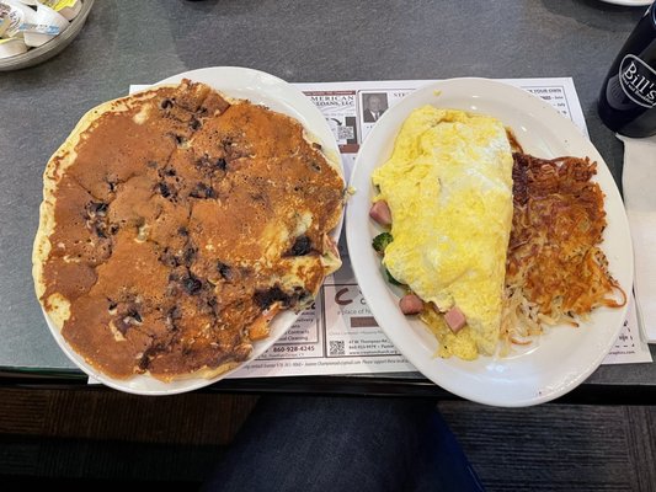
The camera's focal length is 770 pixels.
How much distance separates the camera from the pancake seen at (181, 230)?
about 22.8 inches
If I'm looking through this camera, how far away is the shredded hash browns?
about 25.0 inches
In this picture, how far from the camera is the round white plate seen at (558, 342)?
about 24.2 inches
